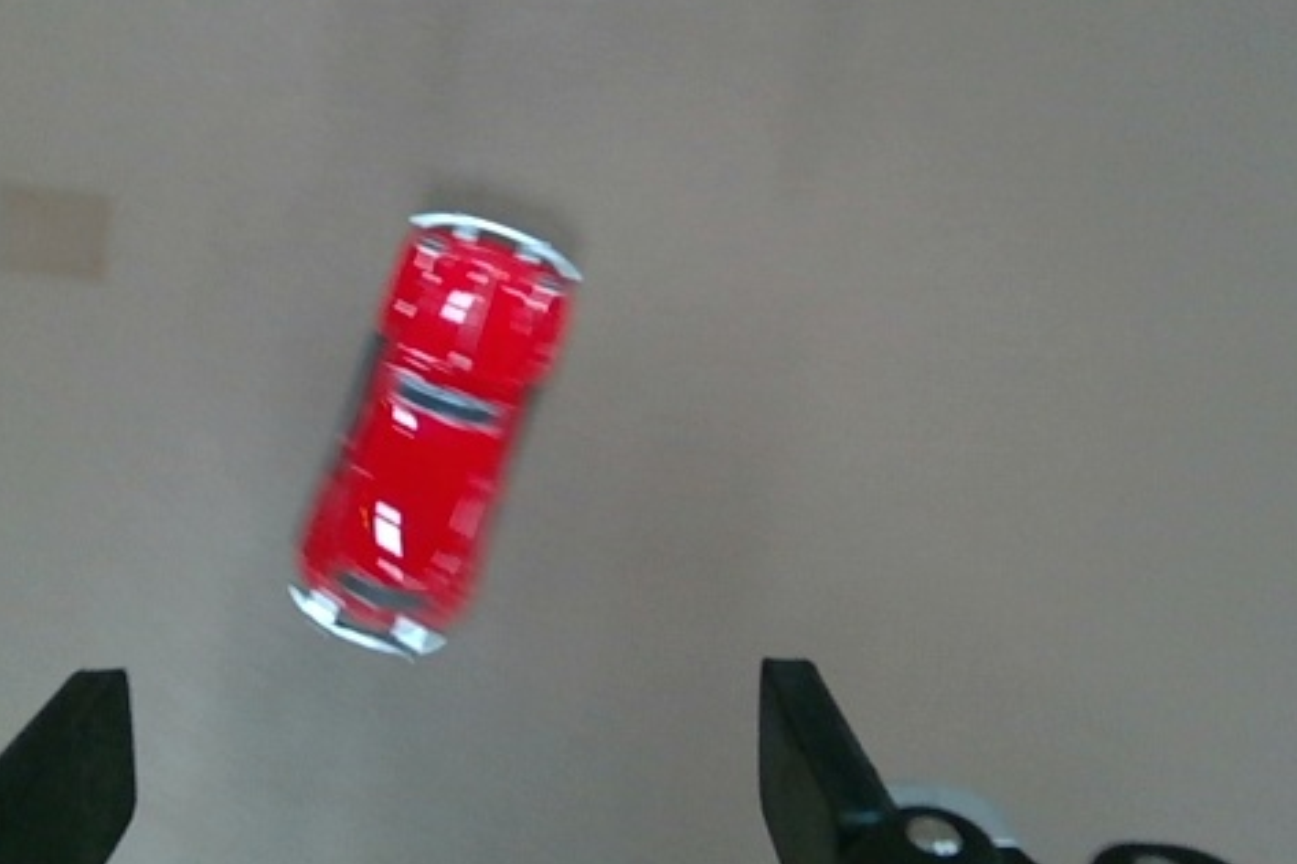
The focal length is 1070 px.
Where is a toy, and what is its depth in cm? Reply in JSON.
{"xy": [434, 440], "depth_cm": 25.9}
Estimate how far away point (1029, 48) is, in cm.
28.1
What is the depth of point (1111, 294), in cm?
29.2
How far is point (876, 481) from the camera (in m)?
0.30
